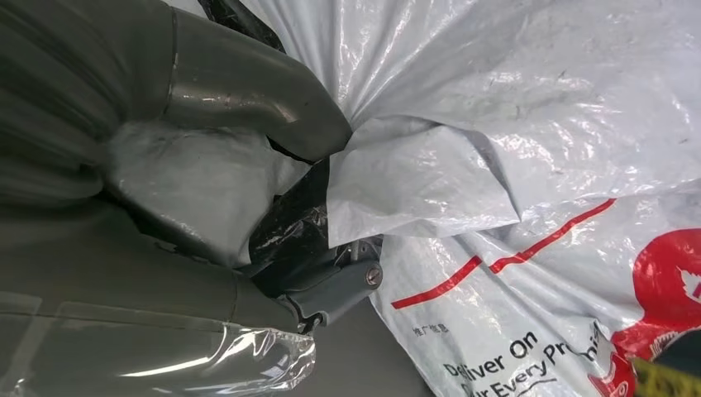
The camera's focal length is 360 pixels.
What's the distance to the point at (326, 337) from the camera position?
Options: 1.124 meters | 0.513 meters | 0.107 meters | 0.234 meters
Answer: 0.234 meters
